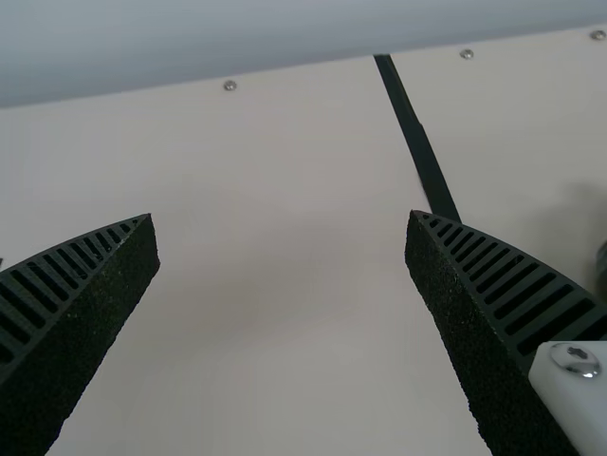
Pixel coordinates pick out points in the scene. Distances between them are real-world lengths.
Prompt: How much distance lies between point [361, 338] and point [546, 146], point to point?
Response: roughly 24.0 cm

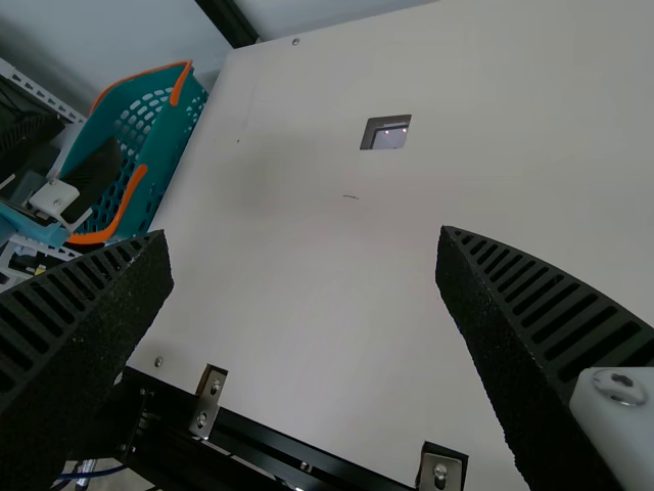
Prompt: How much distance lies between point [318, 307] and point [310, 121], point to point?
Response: roughly 28.9 cm

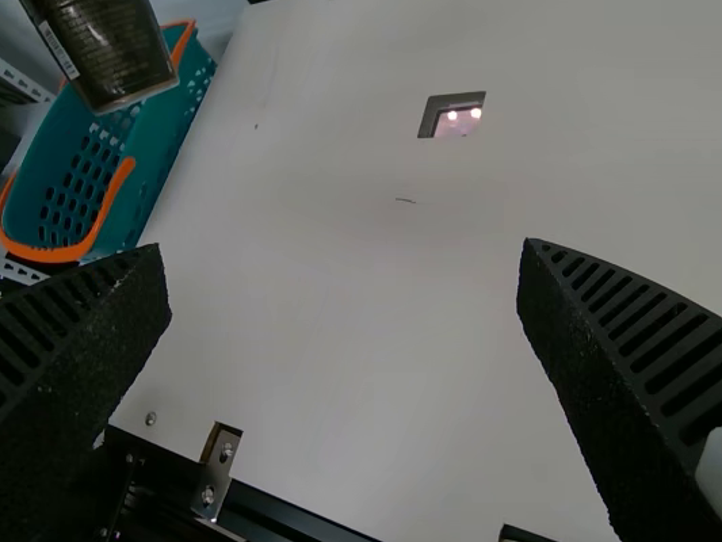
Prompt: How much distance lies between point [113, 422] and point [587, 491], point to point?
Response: roughly 48.1 cm

